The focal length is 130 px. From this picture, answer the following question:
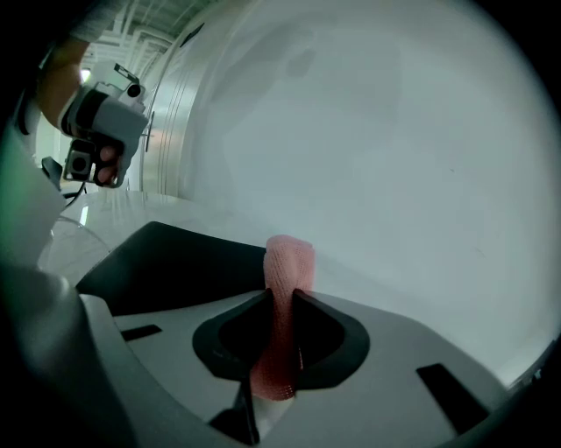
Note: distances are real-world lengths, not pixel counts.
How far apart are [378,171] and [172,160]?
0.73 metres

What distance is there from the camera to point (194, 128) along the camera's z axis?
13.54 inches

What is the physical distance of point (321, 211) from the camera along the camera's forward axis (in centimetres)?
24.3

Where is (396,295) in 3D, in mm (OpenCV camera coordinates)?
(244, 153, 207)

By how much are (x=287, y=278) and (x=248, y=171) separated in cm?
26.2

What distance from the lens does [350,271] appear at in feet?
0.78

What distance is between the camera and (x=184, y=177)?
414 mm

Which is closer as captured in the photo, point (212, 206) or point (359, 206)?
point (359, 206)

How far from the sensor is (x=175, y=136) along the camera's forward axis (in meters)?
0.41

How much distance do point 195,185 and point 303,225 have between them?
0.38 metres

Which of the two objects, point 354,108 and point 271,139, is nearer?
point 354,108

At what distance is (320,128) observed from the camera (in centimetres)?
20.2

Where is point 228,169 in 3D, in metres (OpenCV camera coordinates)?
(-0.138, -0.141, 0.317)

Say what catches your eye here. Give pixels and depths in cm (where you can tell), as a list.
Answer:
- cloth [287, 262]: 11.8 cm
- dark slab [175, 262]

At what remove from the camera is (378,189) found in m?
0.19

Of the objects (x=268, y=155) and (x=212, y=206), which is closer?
(x=268, y=155)

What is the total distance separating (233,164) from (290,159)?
15.3 cm

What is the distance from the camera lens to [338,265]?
0.807 ft
